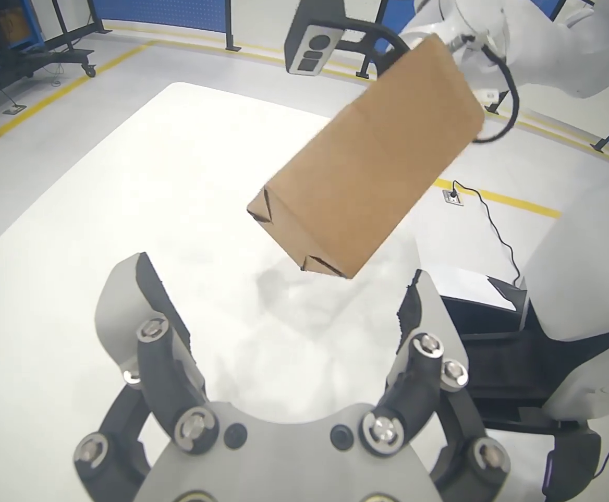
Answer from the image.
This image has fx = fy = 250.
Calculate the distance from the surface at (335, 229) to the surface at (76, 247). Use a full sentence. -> The surface at (335, 229) and the surface at (76, 247) are 345 mm apart.
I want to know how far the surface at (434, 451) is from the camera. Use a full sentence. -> In camera coordinates, the surface at (434, 451) has a depth of 250 mm.
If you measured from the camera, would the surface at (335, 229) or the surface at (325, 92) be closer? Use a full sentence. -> Of the two, the surface at (335, 229) and the surface at (325, 92), the one nearest the camera is the surface at (335, 229).
